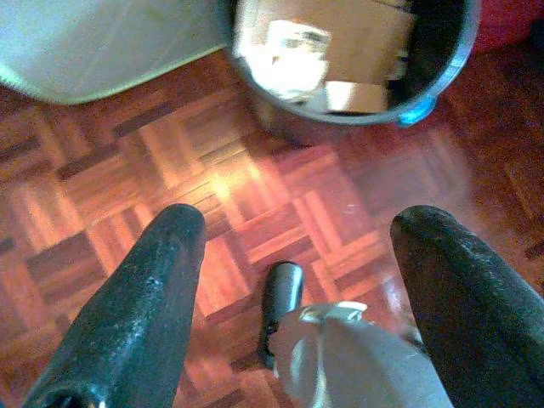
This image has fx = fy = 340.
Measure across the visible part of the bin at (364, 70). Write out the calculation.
Real span ≈ 27.6 cm
Opposite edges: (239, 70), (461, 70)
Apparent span = 461 - 239 = 222 px
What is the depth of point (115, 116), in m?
0.64
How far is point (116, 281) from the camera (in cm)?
6.4
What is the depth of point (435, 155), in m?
0.69
